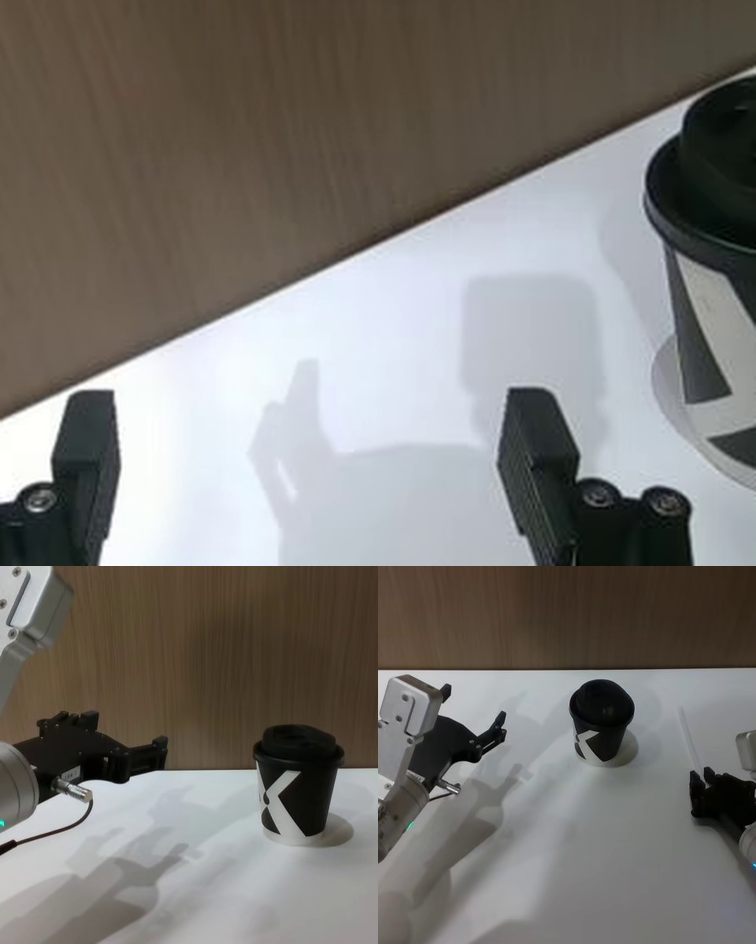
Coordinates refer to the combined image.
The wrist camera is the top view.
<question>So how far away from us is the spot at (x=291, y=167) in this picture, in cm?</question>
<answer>Around 40.8 cm.</answer>
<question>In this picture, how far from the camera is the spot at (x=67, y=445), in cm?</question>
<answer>Around 16.0 cm.</answer>
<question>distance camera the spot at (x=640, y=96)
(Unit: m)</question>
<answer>Around 0.511 m.</answer>
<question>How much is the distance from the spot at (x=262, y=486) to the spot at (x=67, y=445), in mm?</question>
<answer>Around 164 mm.</answer>
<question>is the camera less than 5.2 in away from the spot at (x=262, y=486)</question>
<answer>No.</answer>
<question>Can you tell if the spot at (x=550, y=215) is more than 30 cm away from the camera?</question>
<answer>Yes.</answer>
